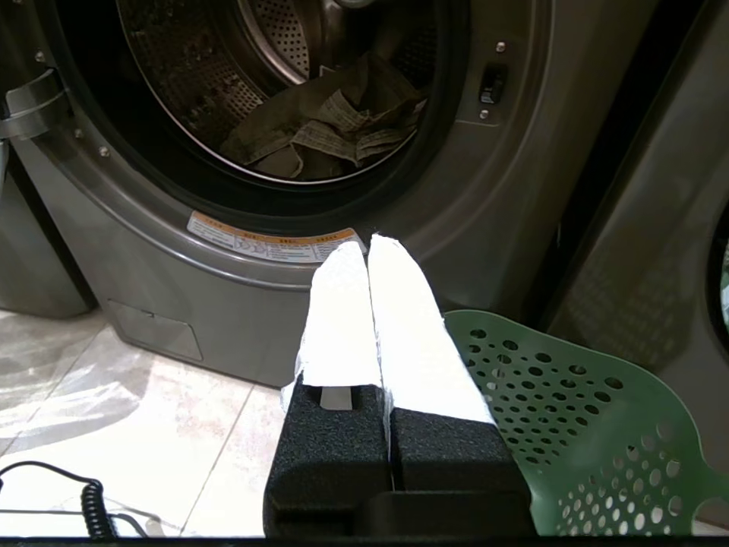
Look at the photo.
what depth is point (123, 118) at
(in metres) About 0.57 metres from the camera.
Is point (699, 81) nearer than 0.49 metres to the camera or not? Yes.
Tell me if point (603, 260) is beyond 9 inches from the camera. Yes.
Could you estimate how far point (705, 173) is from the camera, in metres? 0.40 metres.
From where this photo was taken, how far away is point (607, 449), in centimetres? Somewhere near 62 centimetres.
